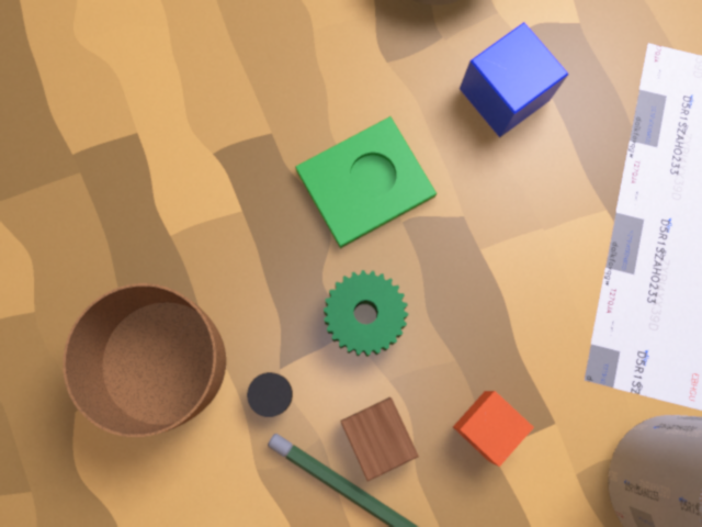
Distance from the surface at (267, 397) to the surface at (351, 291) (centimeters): 7
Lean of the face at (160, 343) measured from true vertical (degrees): 90
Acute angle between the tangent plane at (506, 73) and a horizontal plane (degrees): 0
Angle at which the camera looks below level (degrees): 80
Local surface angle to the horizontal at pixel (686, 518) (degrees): 90
